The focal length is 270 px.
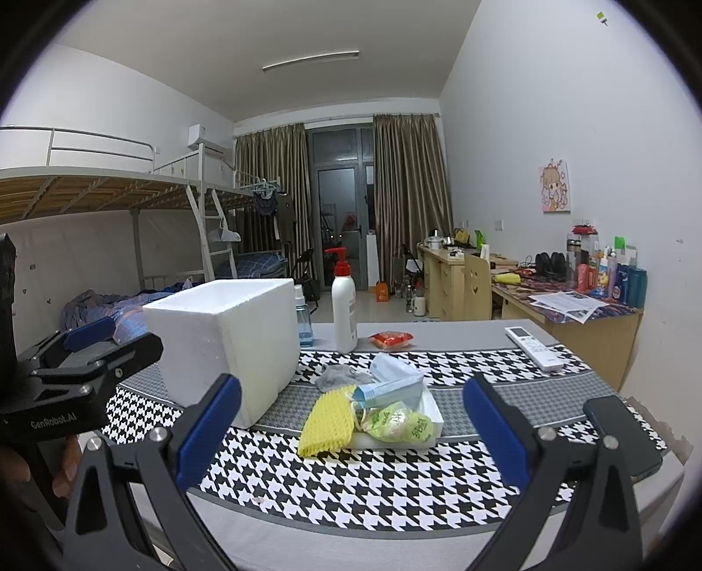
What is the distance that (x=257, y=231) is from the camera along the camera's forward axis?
3.862 meters

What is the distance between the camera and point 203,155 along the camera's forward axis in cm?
170.0

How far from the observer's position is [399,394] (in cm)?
28.3

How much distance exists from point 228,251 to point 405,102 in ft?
10.889

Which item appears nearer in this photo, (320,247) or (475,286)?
(475,286)

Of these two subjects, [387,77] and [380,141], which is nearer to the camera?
[387,77]

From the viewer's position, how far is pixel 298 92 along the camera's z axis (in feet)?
9.497

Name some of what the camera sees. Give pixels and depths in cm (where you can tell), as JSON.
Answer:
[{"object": "yellow foam net", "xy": [327, 422]}, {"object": "grey sock", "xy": [336, 378], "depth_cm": 39.3}, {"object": "blue spray bottle", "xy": [304, 323]}, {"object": "white pump bottle", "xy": [343, 312], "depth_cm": 47.6}, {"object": "red snack packet", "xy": [392, 338], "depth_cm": 50.1}, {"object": "dark phone", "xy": [623, 435]}]

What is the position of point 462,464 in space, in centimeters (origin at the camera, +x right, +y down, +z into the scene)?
(11.4, 17.0, 22.1)

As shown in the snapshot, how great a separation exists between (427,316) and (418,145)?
8.049ft

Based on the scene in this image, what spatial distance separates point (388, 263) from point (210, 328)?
3.600 m

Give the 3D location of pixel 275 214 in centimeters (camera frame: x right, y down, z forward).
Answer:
(-99.2, -110.7, 331.2)

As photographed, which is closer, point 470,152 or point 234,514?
point 234,514

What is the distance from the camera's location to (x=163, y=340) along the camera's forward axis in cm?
29.1

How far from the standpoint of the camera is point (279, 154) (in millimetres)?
3538

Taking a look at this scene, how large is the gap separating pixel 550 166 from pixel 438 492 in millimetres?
1665

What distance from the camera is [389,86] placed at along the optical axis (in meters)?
2.836

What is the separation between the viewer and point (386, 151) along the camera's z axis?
3.394m
